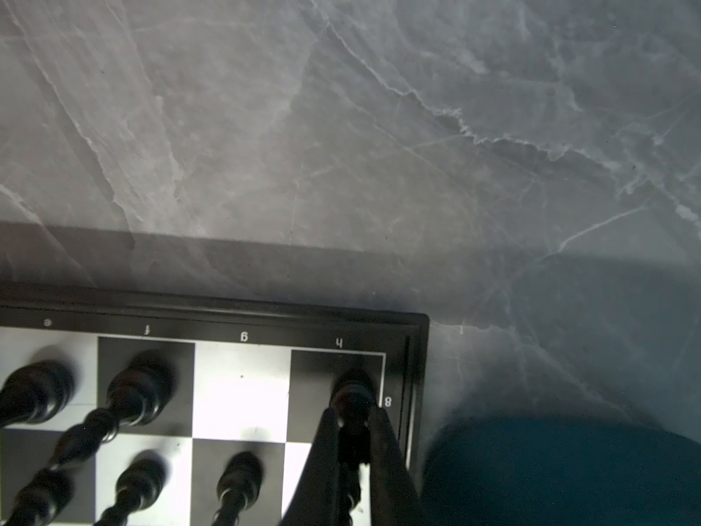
The black chessman at (353, 392) lies at roughly 0.109 m from the camera.
The board at (171, 306) lies at roughly 0.108 m from the camera.
Point (157, 358) lies at roughly 0.111 m from the camera.
Point (89, 493) lies at roughly 0.116 m from the camera.
Point (122, 331) lies at roughly 0.110 m from the camera.
Point (238, 232) lies at roughly 0.127 m from the camera.
The depth of point (405, 343) is 0.113 m.
